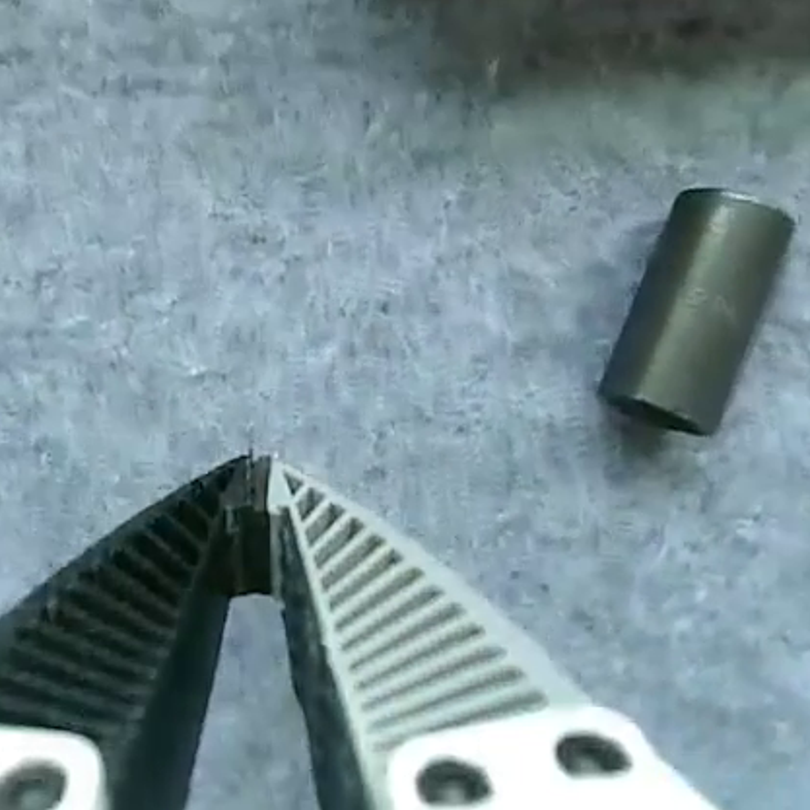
- What's the camera depth reading for the loose sleeve?
- 121mm, roughly.
- Please, the length of the loose sleeve?
- My estimate is 33mm.
